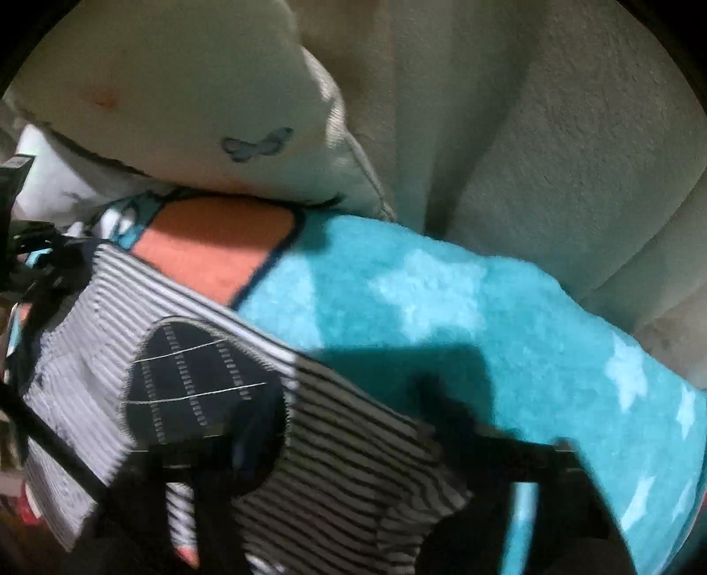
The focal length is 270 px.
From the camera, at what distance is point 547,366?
0.344ft

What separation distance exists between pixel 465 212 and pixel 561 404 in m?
0.117

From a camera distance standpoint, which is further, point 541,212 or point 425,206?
point 425,206

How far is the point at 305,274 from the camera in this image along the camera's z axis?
133 mm

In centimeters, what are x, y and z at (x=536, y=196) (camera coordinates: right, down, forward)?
(9.6, -5.6, 10.7)

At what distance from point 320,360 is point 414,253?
6.9 centimetres

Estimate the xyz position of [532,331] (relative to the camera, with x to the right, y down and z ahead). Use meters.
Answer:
(0.091, 0.013, 0.112)

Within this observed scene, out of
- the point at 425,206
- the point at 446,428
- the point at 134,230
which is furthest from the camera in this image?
the point at 134,230

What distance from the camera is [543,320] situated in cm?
11.3

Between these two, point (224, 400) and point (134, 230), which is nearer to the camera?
point (224, 400)

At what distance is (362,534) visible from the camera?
0.270 feet

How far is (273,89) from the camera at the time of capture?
0.074m

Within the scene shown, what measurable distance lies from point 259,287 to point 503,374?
125 mm

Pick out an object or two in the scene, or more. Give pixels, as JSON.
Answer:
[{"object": "white pillow", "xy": [168, 88]}]

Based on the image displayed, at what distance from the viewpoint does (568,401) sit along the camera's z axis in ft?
0.317

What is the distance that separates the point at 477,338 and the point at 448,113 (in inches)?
3.98

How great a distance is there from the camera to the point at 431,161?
11.9 cm

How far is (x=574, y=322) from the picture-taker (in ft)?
0.362
